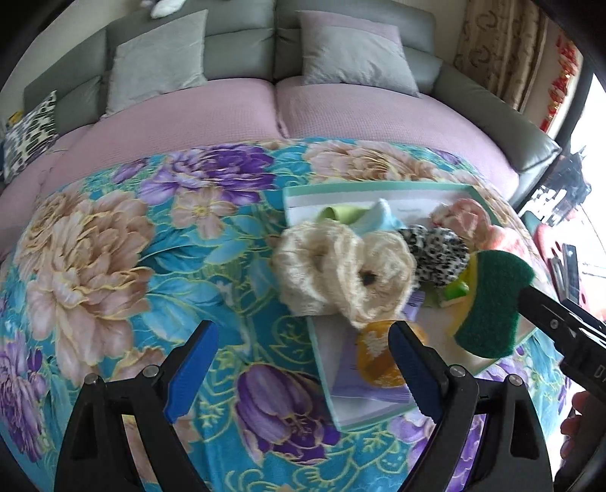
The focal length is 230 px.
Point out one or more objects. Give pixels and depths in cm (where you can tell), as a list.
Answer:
- purple packet [360, 390]: 15.1 cm
- cream lace scrunchie [341, 272]
- orange puff [375, 355]: 14.1 cm

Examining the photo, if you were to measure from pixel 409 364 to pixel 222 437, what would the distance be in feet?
0.505

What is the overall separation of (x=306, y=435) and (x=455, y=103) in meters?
1.117

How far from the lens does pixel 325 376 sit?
168 millimetres

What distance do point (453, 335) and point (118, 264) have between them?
0.348 m

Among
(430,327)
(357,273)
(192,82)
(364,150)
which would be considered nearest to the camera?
(357,273)

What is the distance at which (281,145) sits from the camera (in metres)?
0.334

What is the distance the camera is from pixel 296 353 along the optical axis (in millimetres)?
180

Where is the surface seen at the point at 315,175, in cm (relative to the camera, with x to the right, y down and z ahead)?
(1.8, -11.2, 29.3)

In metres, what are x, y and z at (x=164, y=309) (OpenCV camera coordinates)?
(-0.127, 0.045, 0.186)

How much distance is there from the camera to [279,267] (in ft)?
0.563

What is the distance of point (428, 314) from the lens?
0.646 ft

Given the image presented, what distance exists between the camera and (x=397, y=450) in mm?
133

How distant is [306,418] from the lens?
152mm

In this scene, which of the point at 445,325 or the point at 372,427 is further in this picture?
the point at 445,325

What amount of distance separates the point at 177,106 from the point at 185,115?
84mm

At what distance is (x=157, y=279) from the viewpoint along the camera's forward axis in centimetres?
20.0

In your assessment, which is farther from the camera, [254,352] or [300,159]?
[300,159]
